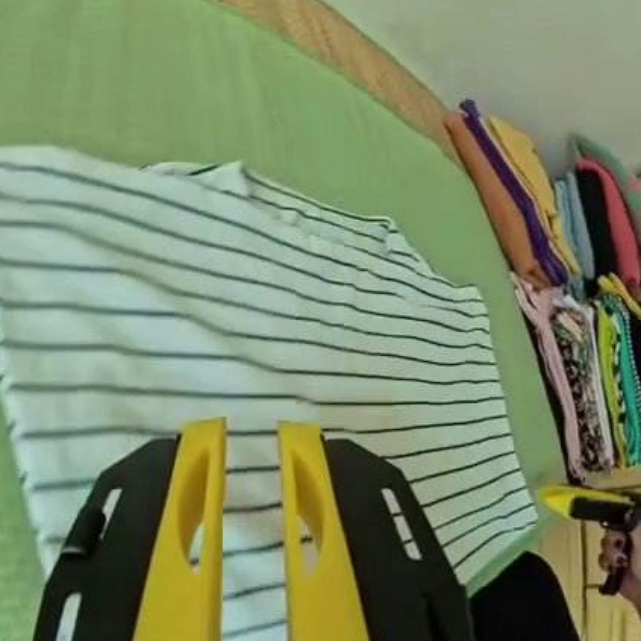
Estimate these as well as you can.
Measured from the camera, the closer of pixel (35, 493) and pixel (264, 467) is pixel (35, 493).
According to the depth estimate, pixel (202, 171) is 41.8 cm from the camera.
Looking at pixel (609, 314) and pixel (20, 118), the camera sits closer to pixel (20, 118).
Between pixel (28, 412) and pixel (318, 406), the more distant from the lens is pixel (318, 406).
